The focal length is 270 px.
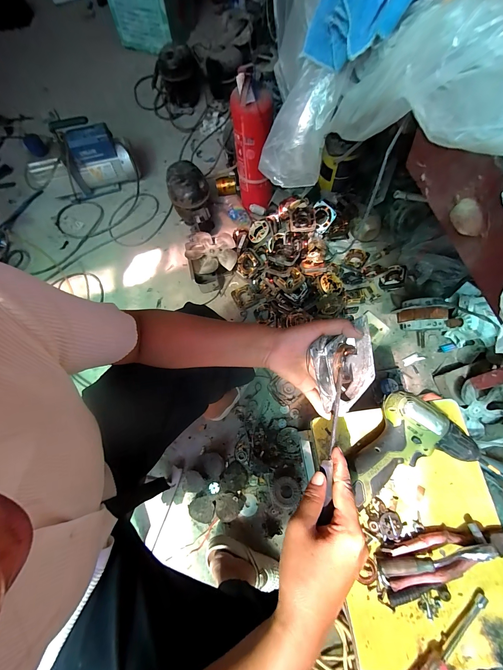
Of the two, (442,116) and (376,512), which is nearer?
(442,116)

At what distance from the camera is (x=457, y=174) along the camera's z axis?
366 millimetres

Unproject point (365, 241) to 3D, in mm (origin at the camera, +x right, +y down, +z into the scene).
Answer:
(430, -336, 1045)

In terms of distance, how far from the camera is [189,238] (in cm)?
107.6

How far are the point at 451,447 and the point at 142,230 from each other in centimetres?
120.0

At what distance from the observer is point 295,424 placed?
0.815 m

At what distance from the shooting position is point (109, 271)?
42.23 inches

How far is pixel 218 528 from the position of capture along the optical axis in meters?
0.719

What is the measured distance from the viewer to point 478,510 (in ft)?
1.159

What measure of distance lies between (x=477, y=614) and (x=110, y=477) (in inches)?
21.37

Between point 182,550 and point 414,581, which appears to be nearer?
point 414,581

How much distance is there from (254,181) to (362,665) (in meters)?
1.205

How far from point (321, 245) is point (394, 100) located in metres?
0.544

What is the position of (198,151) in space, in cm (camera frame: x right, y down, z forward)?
(-23.7, -79.1, 127.0)

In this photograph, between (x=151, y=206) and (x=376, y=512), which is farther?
(x=151, y=206)

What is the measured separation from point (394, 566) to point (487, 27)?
61.3 cm

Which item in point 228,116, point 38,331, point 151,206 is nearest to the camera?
point 38,331

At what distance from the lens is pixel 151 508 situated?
2.396ft

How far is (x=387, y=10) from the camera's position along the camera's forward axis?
0.386 meters

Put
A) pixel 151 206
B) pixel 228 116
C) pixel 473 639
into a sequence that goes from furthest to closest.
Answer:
1. pixel 228 116
2. pixel 151 206
3. pixel 473 639

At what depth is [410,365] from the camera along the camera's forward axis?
0.868m

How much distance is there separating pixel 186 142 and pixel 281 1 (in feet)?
2.684

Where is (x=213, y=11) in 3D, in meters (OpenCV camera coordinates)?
(-0.215, -1.801, 1.707)
